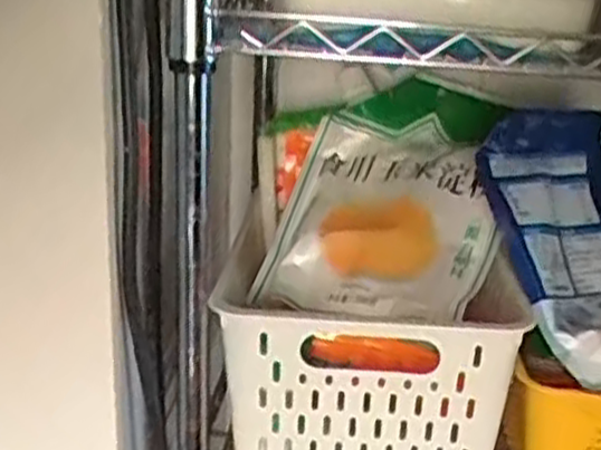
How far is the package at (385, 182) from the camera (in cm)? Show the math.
Endpoints: (269, 249), (499, 249)
Actual size ≈ 16.7 cm
Size in pixels = 499 - 269 = 230 px
Focal length ≈ 860 px
Depth = focal length * actual size / size in pixels = 860 * 16.7 / 230 = 62.4 cm
